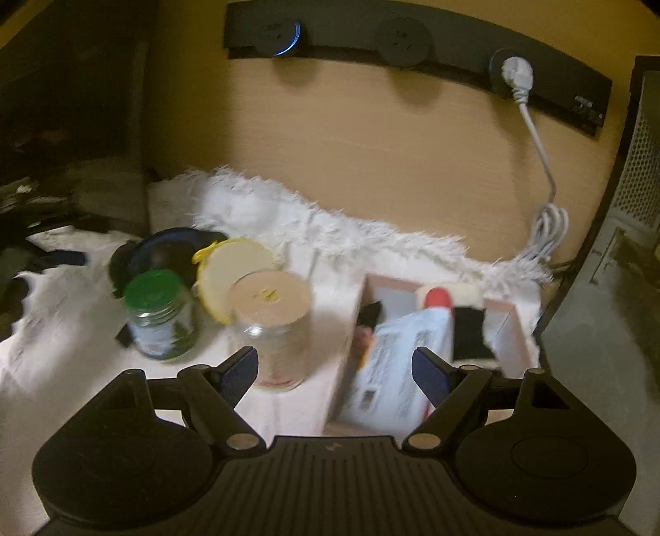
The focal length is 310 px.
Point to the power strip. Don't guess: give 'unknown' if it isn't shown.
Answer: (413, 45)
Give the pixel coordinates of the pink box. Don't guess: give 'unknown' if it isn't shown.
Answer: (512, 330)
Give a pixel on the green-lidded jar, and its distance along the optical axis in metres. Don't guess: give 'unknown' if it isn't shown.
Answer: (159, 318), 0.255 m
